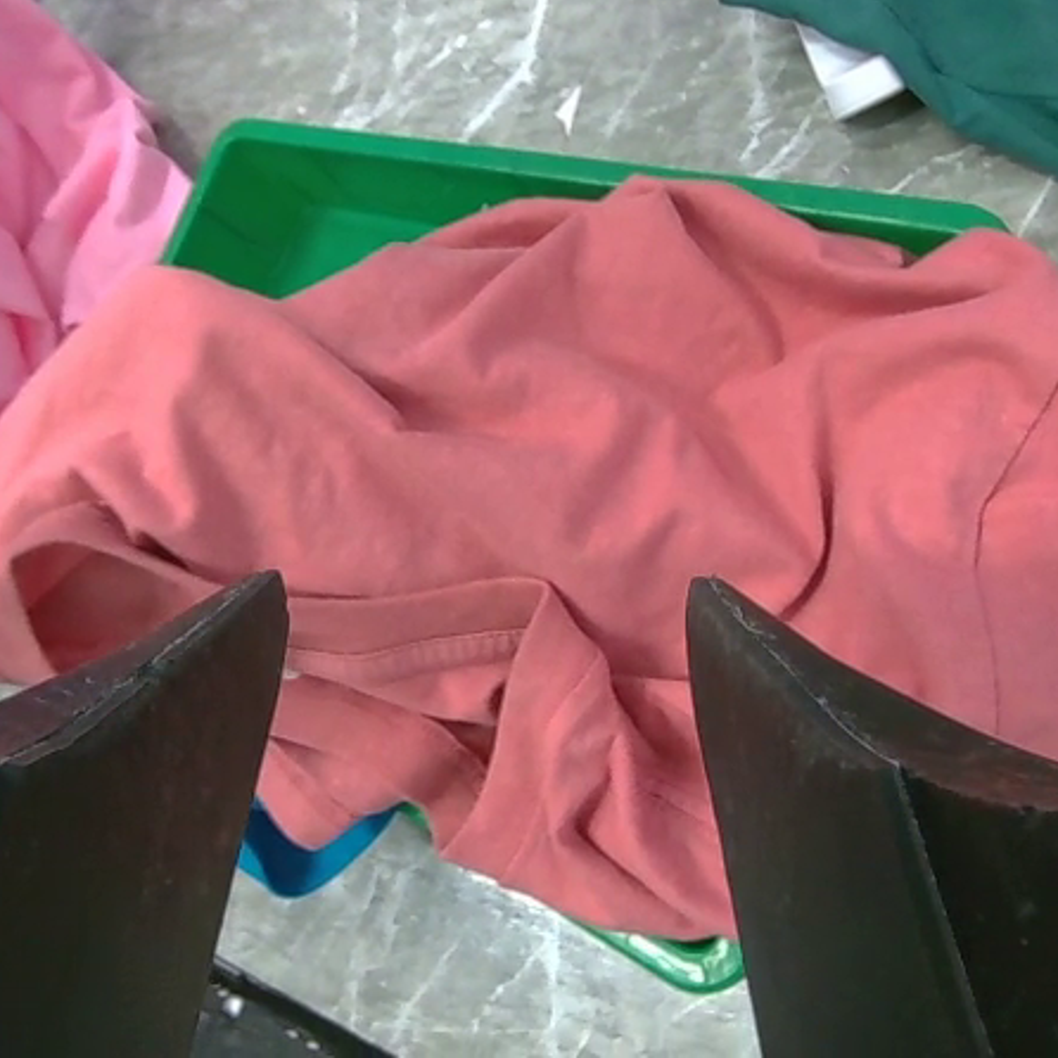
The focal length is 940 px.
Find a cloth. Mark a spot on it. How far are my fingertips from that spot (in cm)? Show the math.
Where the fingertips would meet: at (480, 600), depth ≈ 14.9 cm
Cloth: at (556, 411), depth ≈ 27.7 cm
Forward = object depth - fingertip depth = 27.7 - 14.9 = 12.8 cm
Right of the fingertips ≈ 1.8 cm
Down from the fingertips ≈ -4.0 cm
Distance = sqrt(forward^2 + right^2 + down^2) = sqrt(12.8^2 + 1.8^2 + (-4.0)^2) = 13.5 cm
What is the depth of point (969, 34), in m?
0.347
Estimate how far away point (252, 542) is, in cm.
27.8
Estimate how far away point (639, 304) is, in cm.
30.2
